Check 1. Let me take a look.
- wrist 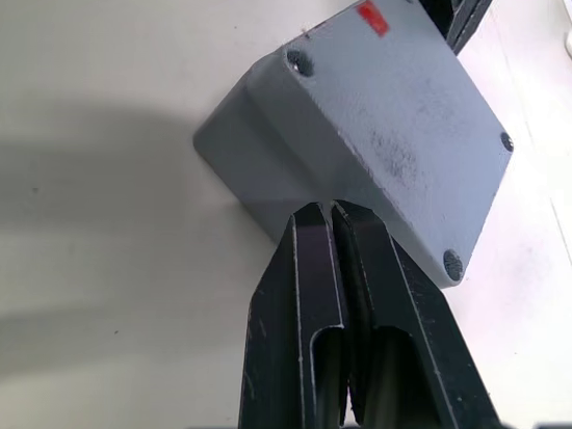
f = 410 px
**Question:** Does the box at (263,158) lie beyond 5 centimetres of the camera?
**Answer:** Yes.

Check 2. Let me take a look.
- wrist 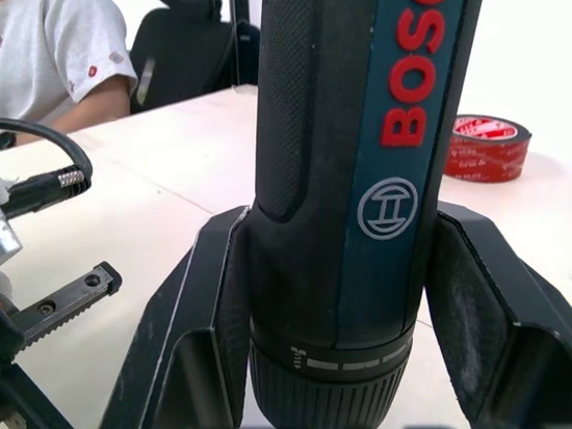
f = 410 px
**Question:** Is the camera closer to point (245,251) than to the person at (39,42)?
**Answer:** Yes.

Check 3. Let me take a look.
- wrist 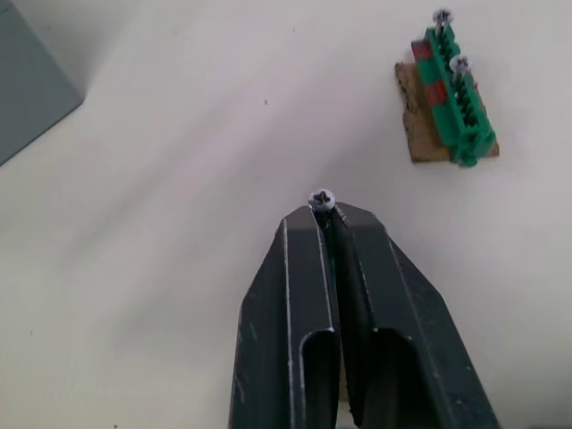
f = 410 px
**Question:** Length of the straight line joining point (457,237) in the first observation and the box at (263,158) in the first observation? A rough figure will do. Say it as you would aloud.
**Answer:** Six centimetres.

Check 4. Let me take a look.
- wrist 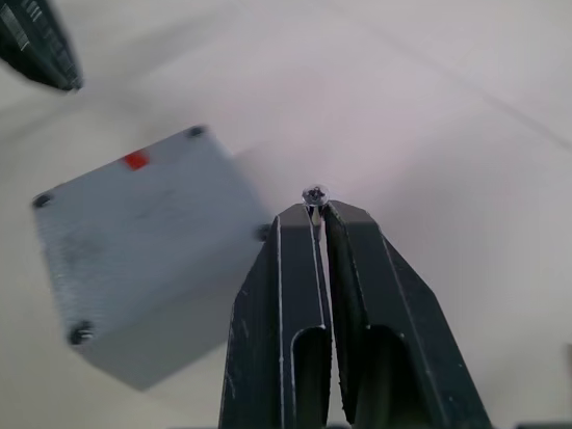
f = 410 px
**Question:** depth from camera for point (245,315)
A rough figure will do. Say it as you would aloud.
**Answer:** Six centimetres.

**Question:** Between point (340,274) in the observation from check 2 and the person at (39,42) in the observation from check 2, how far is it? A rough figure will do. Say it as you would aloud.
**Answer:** Ninety-five centimetres.

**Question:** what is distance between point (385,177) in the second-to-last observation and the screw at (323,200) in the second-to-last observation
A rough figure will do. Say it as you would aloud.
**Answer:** Three centimetres.

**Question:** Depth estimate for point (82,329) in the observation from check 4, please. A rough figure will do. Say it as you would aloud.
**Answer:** Twelve centimetres.

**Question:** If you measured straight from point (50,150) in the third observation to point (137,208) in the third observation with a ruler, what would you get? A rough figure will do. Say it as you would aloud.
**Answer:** Four centimetres.

